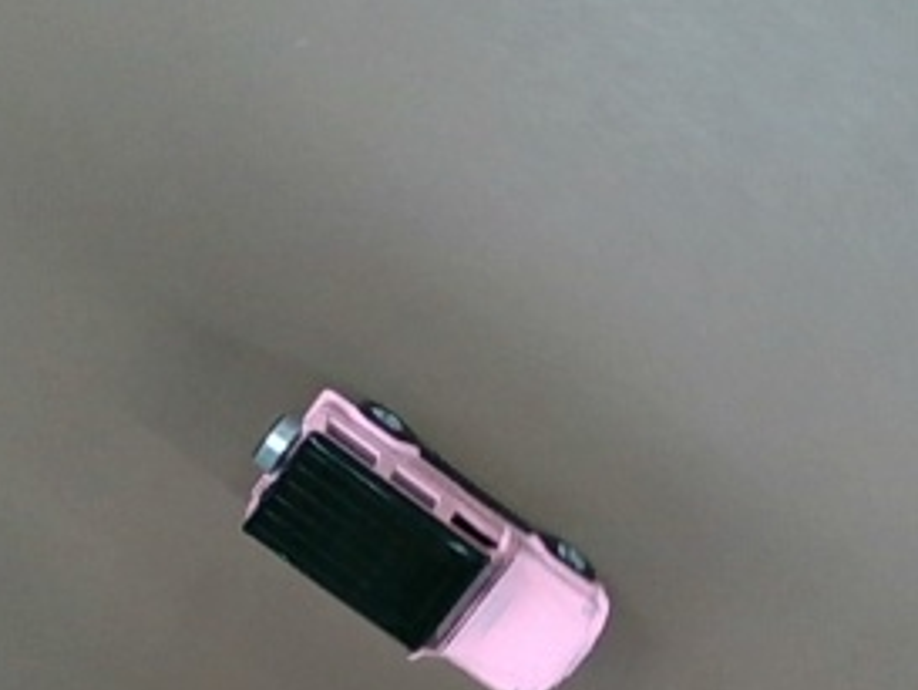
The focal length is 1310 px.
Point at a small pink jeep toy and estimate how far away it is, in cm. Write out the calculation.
Position in the image: (358, 506)
Edge pixels: (267, 434), (575, 662)
Apparent size = √((575 − 267)² + (662 − 434)²) = 383 px
Actual size ≈ 12.8 cm
Distance from the camera = focal length × actual size / apparent size = 1310 × 12.8 / 383 = 43.8 cm
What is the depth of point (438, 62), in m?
0.426
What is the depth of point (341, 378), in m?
0.454
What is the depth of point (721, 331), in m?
0.437
